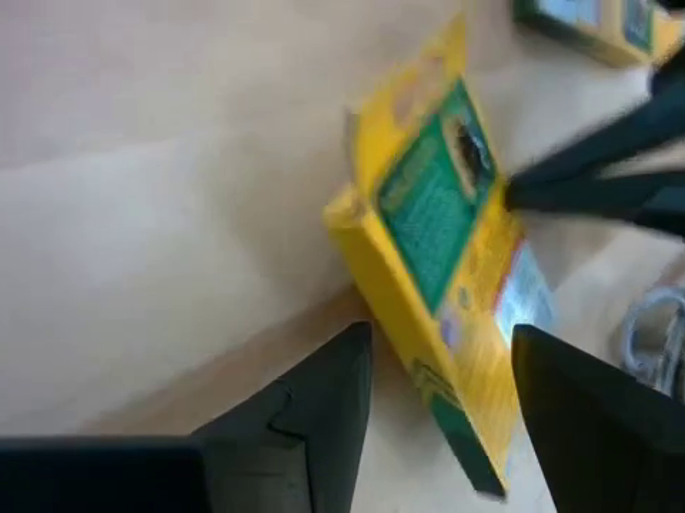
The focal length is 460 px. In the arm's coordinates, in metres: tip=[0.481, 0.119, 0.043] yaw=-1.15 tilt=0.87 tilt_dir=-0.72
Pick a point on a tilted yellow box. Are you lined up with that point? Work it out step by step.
Tilted yellow box: pixel (443, 285)
Where the gripper would land if lowered straight down: (443, 341)
Gap right in the picture ≈ -0.003 m
Gap up in the picture ≈ 0.013 m
Picture right, in the arm's axes = (cos(yaw), sin(yaw)) = (cos(-1.15), sin(-1.15)) = (0.408, -0.913)
Picture up, in the arm's axes = (-sin(yaw), cos(yaw)) = (0.913, 0.408)
Move = gap right × picture right + gap up × picture up = -0.003 × (0.408, -0.913) + 0.013 × (0.913, 0.408) = (0.011, 0.008) m
Goal = tip + move = (0.481, 0.119) + (0.011, 0.008) = (0.492, 0.127) m
Length of the move = √(0.011² + 0.008²) = 0.014 m
Lined up (within 0.02 m)? 0.014 < 0.02, so yes
